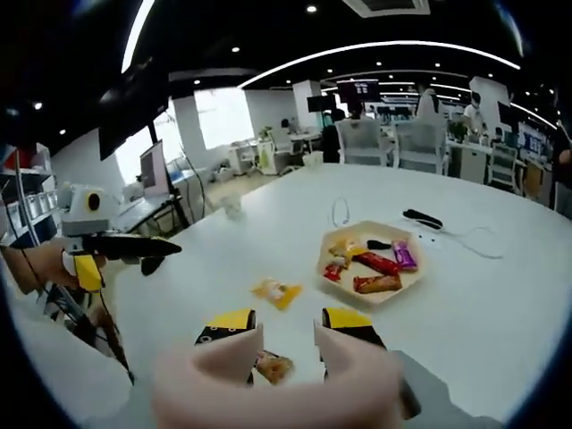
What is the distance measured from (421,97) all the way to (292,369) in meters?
2.258

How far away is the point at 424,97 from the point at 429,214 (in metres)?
1.759

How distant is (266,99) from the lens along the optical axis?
16.802ft

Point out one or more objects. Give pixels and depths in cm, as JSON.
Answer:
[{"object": "tray", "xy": [391, 295], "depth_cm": 22.6}, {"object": "brown wrapped snack", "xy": [272, 367], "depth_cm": 18.1}]

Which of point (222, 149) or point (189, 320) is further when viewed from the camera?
point (222, 149)

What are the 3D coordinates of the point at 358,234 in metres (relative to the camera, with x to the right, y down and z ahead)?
(0.156, 0.028, 0.395)

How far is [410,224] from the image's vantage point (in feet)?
1.306

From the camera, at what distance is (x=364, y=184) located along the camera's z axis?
68.3cm

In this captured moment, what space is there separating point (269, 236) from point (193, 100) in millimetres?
5039

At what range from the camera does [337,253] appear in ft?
1.164

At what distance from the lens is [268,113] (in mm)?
5295

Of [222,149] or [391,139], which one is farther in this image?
[222,149]

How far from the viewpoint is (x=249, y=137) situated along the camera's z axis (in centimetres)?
509.8

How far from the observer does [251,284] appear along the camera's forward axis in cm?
34.2

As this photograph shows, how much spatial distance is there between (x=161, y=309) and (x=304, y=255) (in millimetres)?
332

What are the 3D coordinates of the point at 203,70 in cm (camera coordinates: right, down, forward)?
(-175.4, -315.0, 267.7)

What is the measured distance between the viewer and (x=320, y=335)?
85mm

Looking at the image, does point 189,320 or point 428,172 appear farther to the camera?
point 428,172
